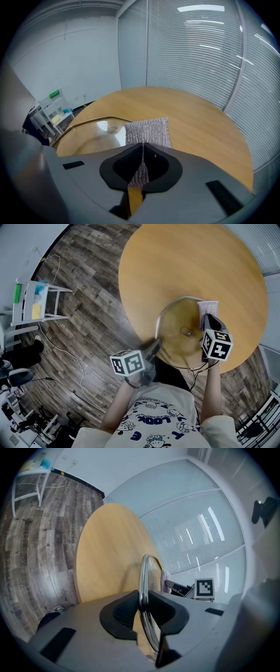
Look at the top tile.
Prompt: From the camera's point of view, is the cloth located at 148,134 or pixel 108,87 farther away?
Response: I'd go with pixel 108,87.

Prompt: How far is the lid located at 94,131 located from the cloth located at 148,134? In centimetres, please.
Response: About 20.5 centimetres apart.

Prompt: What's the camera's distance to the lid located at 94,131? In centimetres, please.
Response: It's about 20.2 centimetres away.

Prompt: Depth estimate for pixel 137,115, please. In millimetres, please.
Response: About 285 millimetres from the camera.

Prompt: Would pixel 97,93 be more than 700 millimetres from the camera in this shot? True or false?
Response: true

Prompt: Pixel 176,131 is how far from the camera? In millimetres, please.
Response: Close to 215 millimetres.

